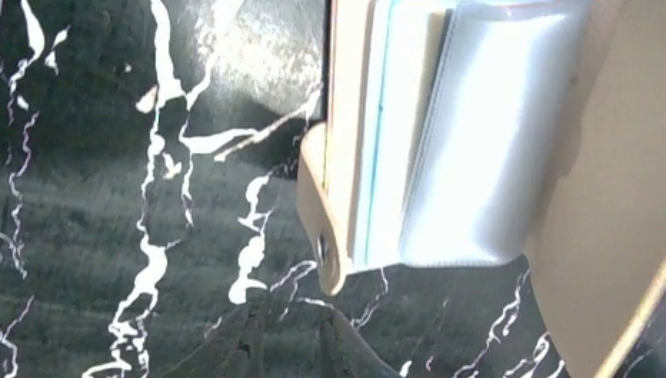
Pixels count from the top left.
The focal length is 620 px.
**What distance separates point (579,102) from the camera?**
Roughly 0.195 m.

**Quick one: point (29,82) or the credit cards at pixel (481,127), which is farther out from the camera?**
The credit cards at pixel (481,127).

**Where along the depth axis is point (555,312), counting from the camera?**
Roughly 0.201 m.

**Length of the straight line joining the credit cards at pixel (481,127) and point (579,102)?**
Roughly 0.030 m.

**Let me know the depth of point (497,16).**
Roughly 0.181 m.

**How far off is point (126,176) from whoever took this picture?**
Roughly 0.179 m.

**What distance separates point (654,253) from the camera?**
Roughly 0.164 m.

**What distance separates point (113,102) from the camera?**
Roughly 0.166 m.

